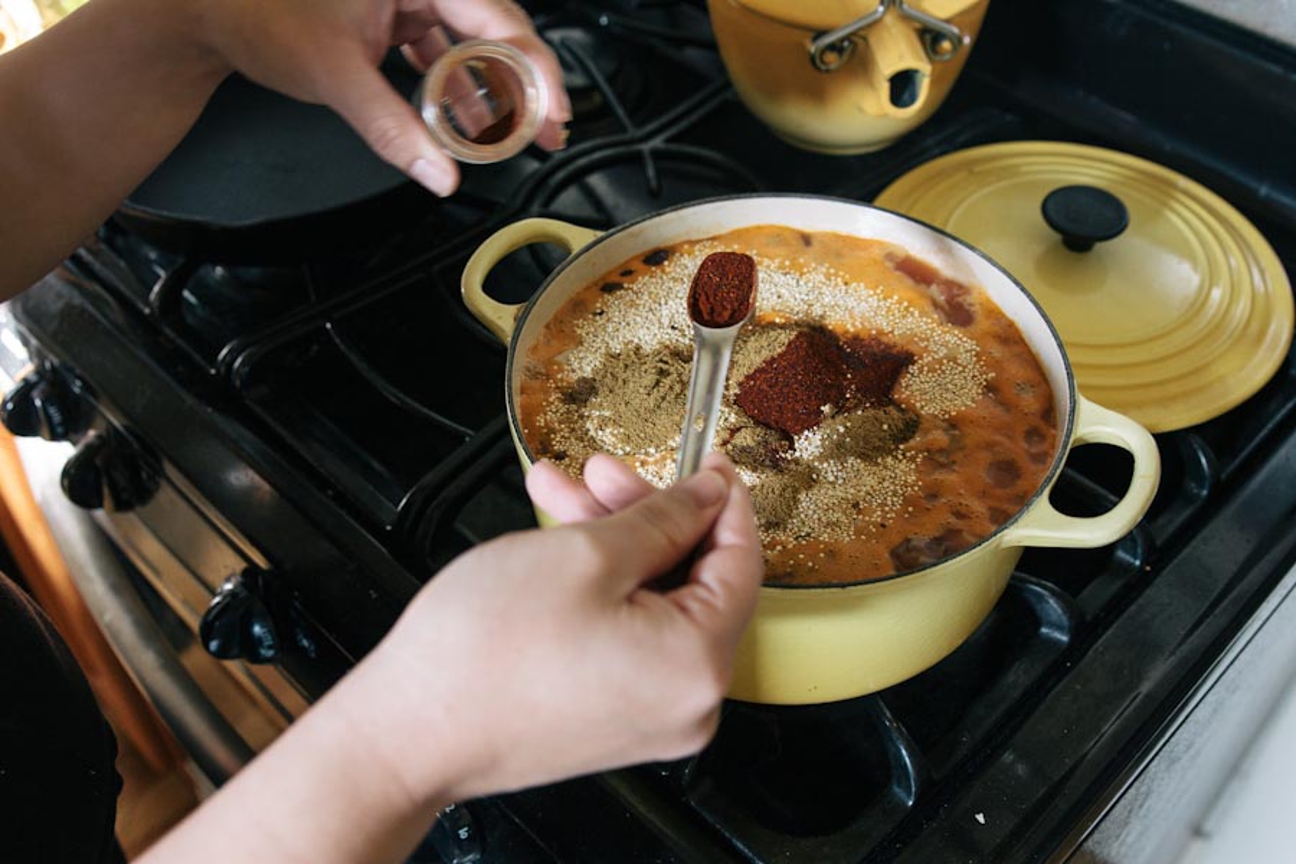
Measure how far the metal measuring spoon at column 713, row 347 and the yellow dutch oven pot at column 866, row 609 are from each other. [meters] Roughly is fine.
0.12 m
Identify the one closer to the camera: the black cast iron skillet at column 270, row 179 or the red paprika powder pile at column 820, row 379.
the red paprika powder pile
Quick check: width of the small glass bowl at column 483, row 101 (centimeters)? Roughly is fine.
6 cm
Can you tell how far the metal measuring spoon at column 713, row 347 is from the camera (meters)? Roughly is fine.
0.62 m
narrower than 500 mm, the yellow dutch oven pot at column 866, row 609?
yes
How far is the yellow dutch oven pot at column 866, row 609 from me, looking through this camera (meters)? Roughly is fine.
0.61 m
